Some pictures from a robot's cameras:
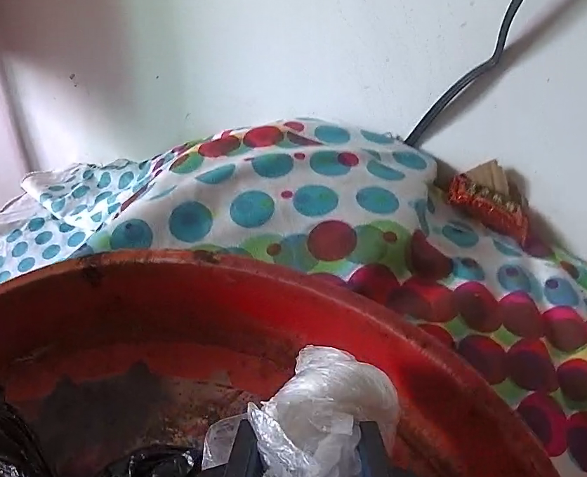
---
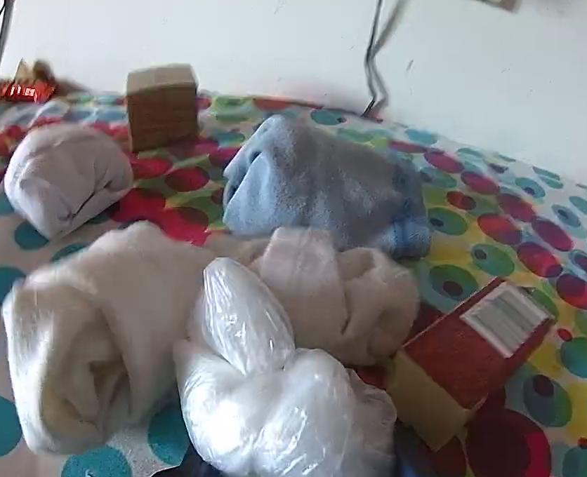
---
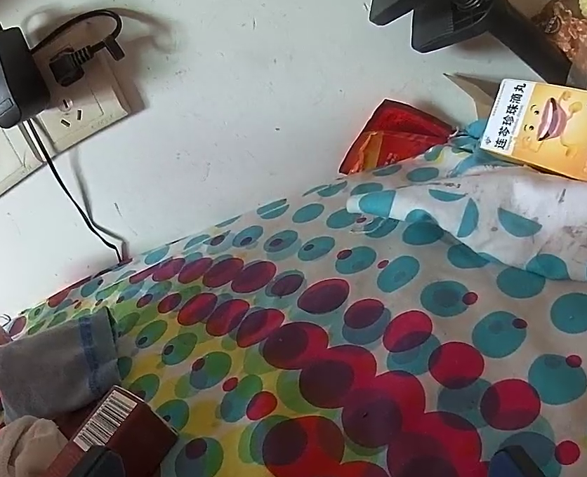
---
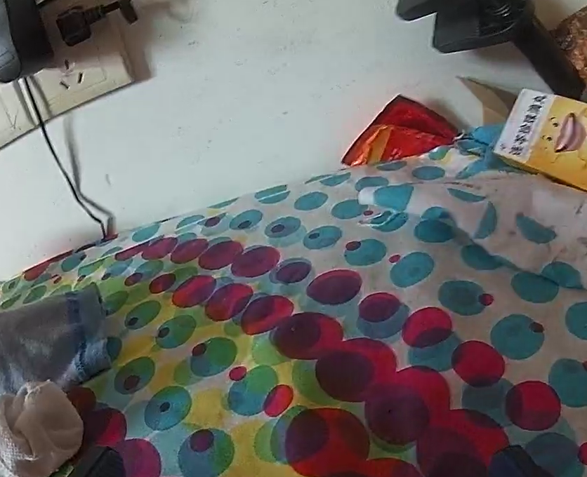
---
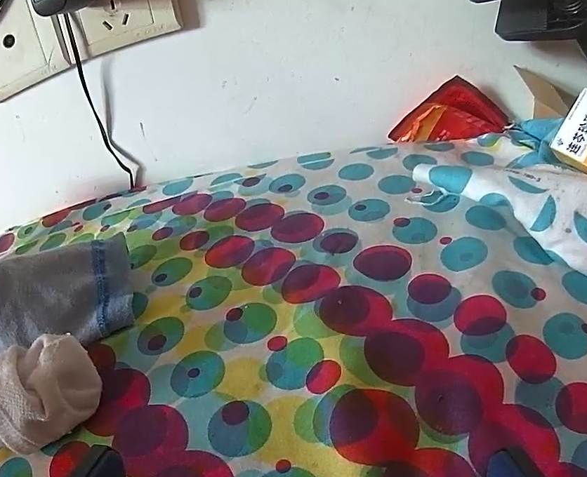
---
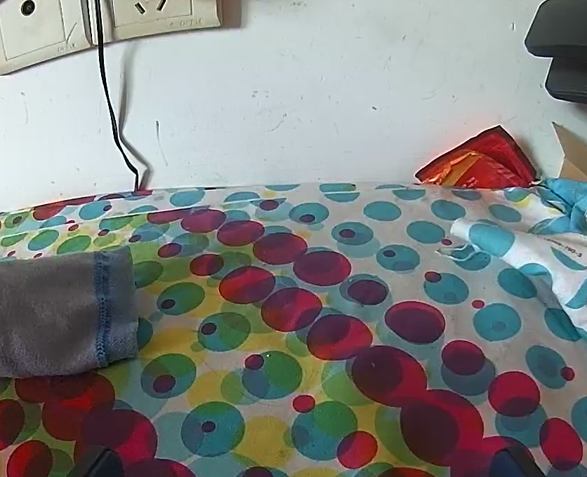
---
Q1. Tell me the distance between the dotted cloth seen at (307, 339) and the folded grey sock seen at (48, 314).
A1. 0.118 meters

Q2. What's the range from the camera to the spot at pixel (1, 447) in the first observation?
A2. 0.109 meters

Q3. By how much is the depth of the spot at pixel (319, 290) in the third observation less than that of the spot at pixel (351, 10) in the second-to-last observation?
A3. 0.039 meters

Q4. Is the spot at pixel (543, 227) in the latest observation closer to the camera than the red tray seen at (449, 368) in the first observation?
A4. Nope

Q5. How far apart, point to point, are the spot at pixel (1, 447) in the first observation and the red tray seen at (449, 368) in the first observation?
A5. 0.166 meters

